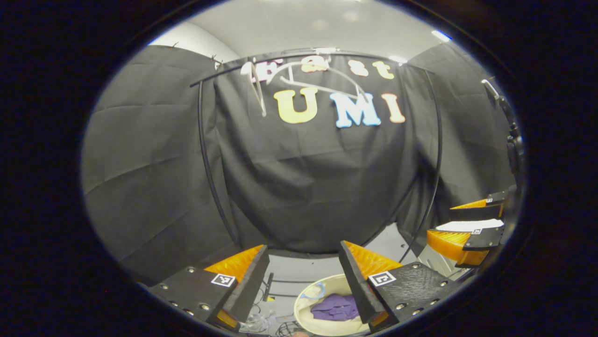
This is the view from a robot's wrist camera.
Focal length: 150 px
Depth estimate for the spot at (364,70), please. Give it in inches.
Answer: About 36in.
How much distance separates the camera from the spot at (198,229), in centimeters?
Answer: I'd say 75cm.
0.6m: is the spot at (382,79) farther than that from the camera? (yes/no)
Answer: yes
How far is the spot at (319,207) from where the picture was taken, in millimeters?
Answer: I'd say 1028mm.
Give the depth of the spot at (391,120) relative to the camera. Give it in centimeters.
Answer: The spot at (391,120) sits about 95cm away.
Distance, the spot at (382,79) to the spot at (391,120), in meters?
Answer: Roughly 0.45m.
